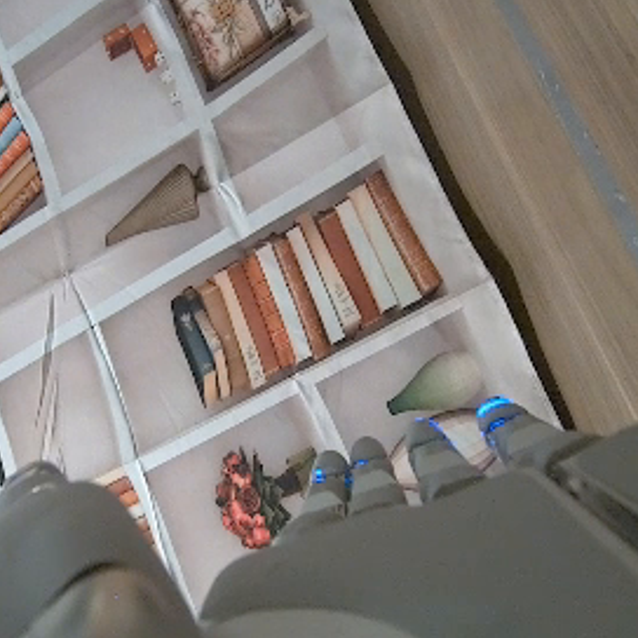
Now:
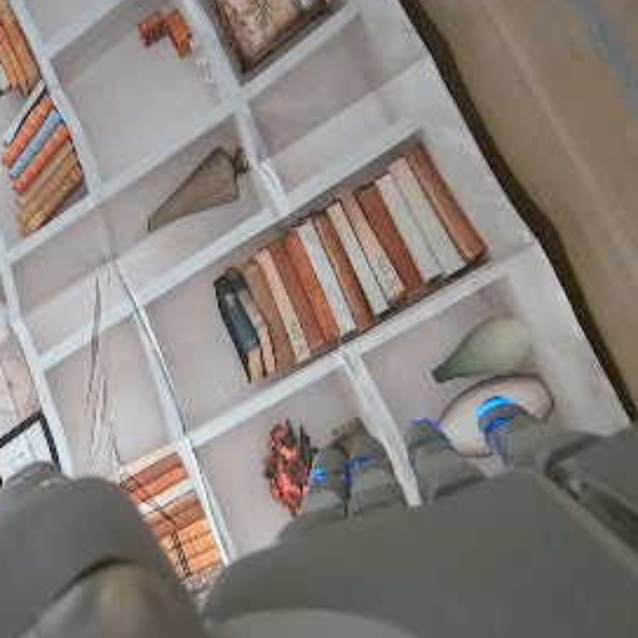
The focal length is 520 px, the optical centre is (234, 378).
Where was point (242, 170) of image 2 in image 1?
[203, 188]
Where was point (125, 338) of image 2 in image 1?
[78, 356]
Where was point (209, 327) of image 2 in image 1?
[165, 347]
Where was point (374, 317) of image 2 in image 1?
[330, 345]
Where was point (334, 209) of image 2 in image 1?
[294, 233]
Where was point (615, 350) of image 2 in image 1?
[564, 389]
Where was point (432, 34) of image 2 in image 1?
[395, 64]
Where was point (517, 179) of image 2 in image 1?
[474, 214]
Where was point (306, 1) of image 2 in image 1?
[272, 22]
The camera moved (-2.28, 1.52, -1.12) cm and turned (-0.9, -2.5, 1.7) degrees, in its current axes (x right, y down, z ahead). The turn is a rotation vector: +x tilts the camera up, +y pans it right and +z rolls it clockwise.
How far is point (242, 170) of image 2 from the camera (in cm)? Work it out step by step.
Match in image 1: (203, 188)
Lens distortion: small, but non-square pixels can throw off triangulation
Depth by eye ≈ 57.5 cm
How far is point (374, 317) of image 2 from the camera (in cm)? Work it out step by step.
Match in image 1: (330, 345)
Lens distortion: small
Corrected for the turn = (330, 345) rotated by (0.9, 2.5, -1.7) degrees = (353, 333)
Shift in x = 353 - 374 = -21 px
Pixels from centre = 353 - 234 = 119 px
Depth = (focal length × move right - pixels from centre × move ahead) / shift = (520 × (-2.28) - 119 × (-1.12)) / (-21) = (-1185.6 - (-133.28)) / (-21) = -1052.32 / (-21) = 50.1 cm
